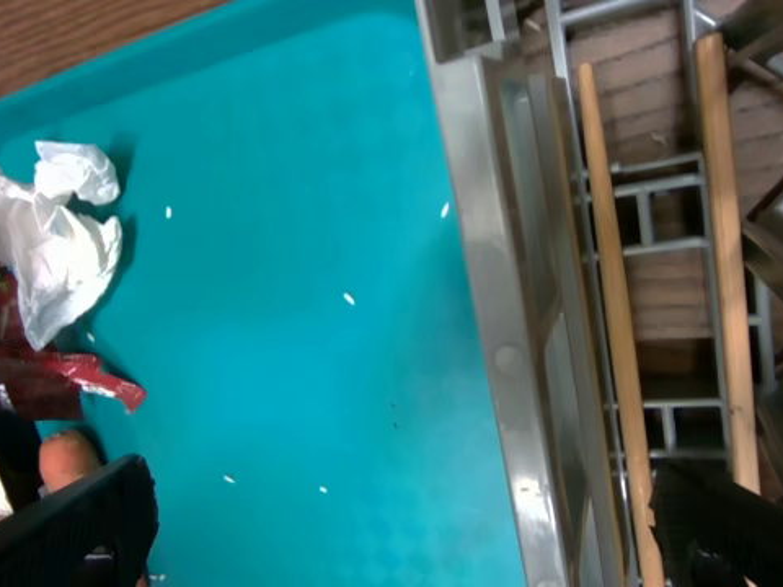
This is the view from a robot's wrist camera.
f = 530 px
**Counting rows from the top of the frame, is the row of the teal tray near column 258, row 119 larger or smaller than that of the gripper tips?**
smaller

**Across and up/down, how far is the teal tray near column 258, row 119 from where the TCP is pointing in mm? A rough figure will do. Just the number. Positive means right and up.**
(-61, 45)

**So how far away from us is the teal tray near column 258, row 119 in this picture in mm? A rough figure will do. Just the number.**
217

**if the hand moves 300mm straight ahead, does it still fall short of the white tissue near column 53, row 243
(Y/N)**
N

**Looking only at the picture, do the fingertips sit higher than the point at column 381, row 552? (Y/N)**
Y

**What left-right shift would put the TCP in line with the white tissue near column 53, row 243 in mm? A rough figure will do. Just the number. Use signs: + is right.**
-164

